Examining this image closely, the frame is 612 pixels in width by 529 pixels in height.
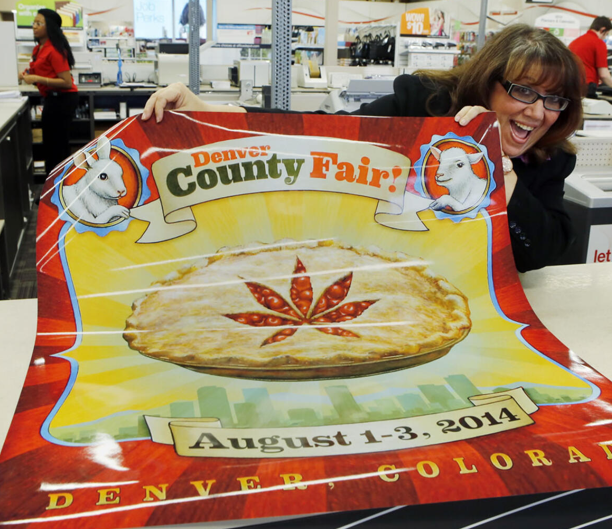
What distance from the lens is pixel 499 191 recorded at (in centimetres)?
135

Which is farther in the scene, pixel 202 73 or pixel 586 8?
pixel 586 8

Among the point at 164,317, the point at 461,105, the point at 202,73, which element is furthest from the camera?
the point at 202,73

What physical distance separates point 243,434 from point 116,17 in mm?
14264

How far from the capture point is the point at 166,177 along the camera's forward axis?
127 centimetres

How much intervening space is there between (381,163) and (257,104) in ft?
11.7

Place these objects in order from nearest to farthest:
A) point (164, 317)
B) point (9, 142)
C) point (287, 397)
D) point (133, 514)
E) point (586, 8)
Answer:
point (133, 514), point (287, 397), point (164, 317), point (9, 142), point (586, 8)

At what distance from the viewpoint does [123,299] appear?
3.70 feet

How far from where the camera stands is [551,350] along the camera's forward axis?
1.10 metres

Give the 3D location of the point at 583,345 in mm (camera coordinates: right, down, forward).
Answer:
(541, 158, 1217)

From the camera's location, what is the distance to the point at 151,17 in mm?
12776

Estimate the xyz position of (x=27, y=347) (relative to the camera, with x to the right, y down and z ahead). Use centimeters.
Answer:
(-52, 15, 116)

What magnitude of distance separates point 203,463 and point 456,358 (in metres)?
0.48

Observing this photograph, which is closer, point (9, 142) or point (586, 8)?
point (9, 142)

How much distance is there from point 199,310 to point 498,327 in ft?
1.80

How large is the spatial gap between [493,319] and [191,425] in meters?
0.61

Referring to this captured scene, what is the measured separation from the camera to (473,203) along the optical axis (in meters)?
1.33

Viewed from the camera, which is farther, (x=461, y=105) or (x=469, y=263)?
(x=461, y=105)

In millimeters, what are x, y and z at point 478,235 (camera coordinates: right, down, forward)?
(360, -60, 1303)

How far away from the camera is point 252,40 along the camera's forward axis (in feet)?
44.0

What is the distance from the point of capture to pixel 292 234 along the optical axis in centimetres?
126

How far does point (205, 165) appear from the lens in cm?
129

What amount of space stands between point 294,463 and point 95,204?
2.30 ft
